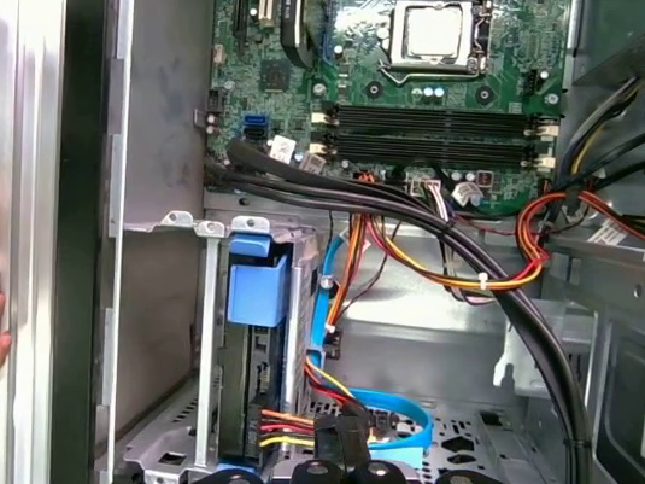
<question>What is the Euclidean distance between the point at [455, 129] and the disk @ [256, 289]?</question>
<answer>192 mm</answer>
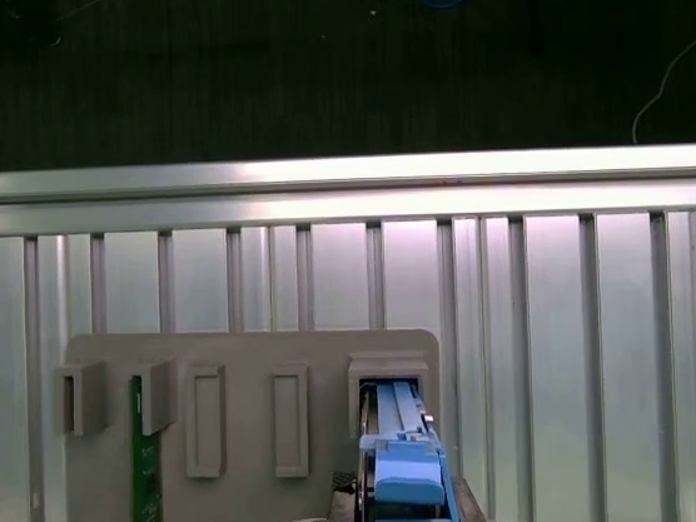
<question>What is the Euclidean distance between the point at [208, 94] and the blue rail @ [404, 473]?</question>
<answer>1082 mm</answer>
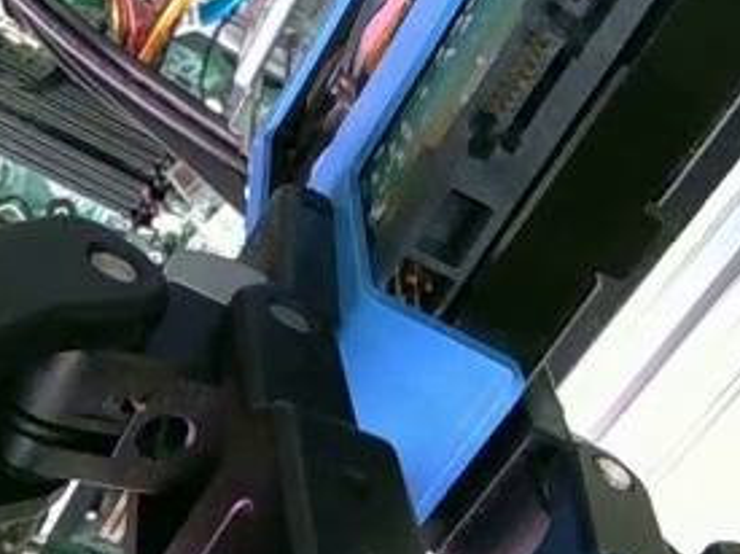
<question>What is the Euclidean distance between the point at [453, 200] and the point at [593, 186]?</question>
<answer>17 mm</answer>
